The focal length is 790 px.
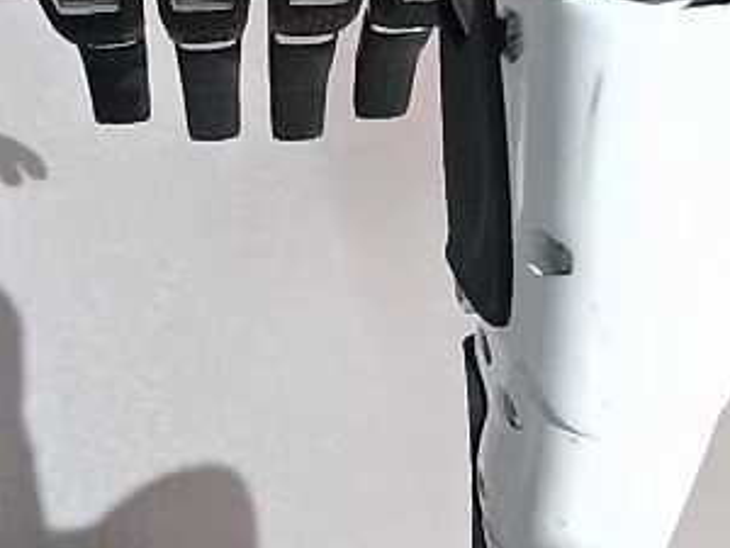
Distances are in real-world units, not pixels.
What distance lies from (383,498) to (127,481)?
0.907ft

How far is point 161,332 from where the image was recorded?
69.1 cm

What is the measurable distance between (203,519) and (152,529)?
49mm

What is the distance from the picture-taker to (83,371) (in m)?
0.645

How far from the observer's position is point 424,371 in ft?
2.886

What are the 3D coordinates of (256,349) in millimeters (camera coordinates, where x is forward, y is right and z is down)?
(751, -103, 71)

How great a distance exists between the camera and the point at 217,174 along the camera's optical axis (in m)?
0.730

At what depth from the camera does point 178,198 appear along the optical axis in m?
0.705

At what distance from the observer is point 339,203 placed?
2.686 ft

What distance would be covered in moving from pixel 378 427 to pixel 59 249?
1.231 ft

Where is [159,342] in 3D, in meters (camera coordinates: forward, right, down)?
(0.689, -0.181, 0.060)

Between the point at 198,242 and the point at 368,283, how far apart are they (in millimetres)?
201

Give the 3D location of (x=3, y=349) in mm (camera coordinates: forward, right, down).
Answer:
(602, -284, 61)

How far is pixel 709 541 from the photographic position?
1189mm

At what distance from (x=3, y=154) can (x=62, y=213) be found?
0.067m

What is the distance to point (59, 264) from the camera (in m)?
0.631

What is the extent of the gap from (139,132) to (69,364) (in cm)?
20.9

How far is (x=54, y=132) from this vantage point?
630mm
